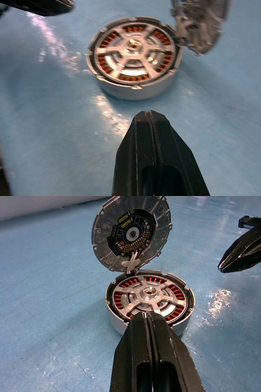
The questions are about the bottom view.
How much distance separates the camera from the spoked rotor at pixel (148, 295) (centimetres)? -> about 16.4 centimetres
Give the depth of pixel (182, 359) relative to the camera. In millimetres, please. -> about 64 millimetres
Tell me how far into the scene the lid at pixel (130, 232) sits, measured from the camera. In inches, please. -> about 6.7 inches
